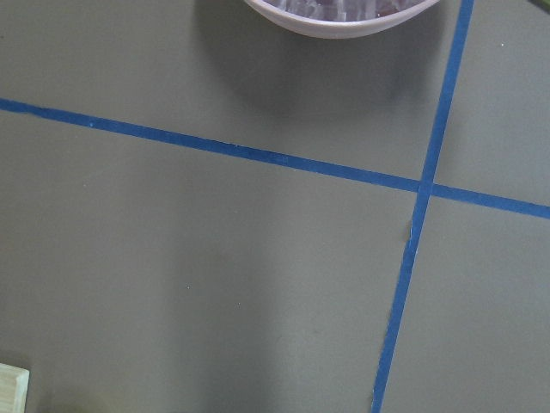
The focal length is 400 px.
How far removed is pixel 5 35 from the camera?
34.5 centimetres

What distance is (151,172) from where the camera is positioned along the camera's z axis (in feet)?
1.131

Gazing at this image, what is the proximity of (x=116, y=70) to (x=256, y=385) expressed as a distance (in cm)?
30.0

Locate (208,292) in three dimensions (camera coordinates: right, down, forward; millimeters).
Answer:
(-59, 77, 348)

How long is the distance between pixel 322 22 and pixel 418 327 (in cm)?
25.4

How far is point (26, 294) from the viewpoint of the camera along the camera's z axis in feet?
1.171

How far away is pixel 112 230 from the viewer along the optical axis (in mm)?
350

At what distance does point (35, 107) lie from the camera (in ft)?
1.137

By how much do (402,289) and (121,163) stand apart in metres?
0.265

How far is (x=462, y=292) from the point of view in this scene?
336 mm

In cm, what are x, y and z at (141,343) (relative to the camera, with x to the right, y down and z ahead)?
(-12.0, 12.3, 35.4)

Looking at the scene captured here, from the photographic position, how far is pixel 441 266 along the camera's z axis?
1.101ft

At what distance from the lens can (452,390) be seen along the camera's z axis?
0.341 metres

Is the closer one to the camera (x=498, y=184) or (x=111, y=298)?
(x=498, y=184)

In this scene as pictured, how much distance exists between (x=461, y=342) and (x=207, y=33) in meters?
0.338

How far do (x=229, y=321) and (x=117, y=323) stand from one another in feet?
0.332

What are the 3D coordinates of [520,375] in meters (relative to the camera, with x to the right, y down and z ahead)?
(0.208, 0.145, 0.337)

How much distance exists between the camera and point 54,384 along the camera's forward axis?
36.0 centimetres

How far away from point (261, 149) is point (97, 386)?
26.0 cm
